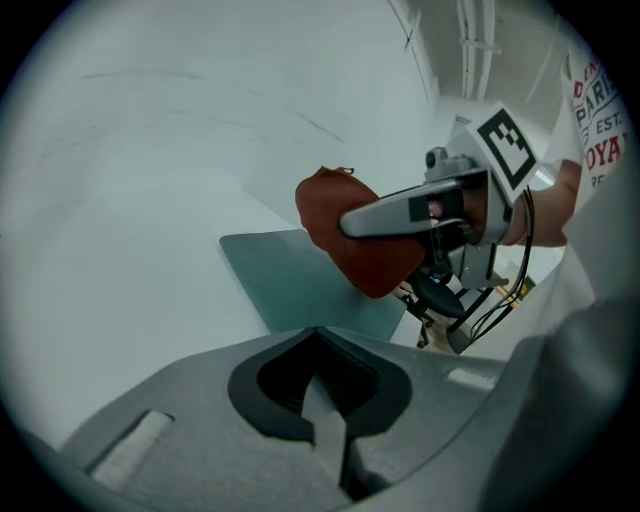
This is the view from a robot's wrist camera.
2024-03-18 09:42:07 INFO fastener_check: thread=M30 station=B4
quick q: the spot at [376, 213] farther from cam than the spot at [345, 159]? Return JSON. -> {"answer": false}
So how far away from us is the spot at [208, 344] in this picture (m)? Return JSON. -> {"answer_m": 0.091}
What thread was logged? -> The logged thread was M30.
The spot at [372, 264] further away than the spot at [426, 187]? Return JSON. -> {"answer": true}
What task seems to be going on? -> Handling an object with two grippers
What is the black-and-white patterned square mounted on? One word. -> Gripper
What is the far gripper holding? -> A reddish-brown lumpy object
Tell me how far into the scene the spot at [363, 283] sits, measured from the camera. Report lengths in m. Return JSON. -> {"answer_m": 0.142}
